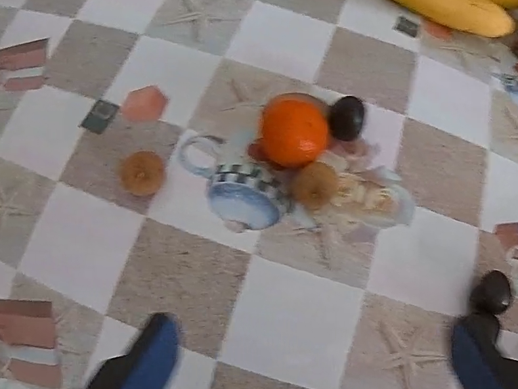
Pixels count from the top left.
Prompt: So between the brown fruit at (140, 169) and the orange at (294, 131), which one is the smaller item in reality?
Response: the brown fruit

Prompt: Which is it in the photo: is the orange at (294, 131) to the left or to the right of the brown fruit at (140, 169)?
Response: right

